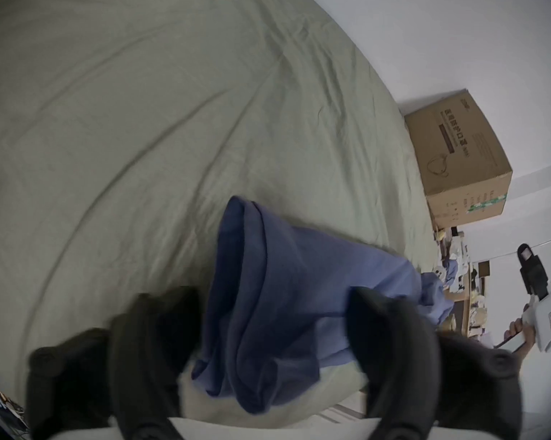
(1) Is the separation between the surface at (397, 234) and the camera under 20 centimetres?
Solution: nope
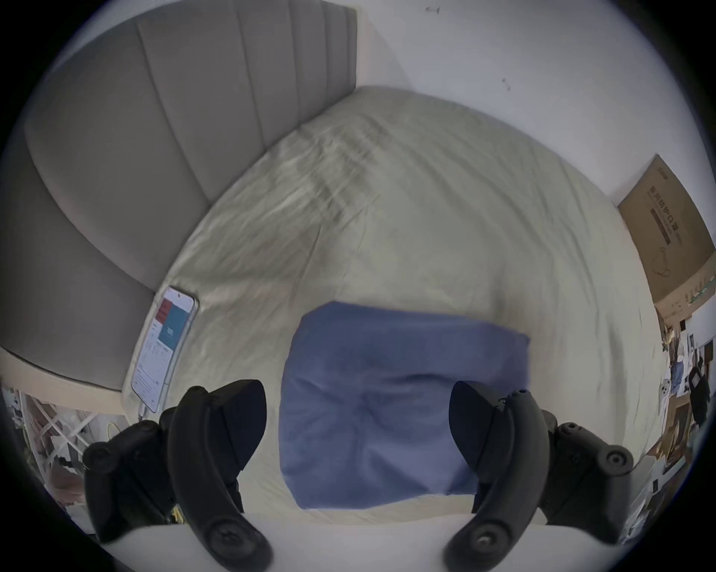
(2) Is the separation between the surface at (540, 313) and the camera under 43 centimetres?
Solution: yep
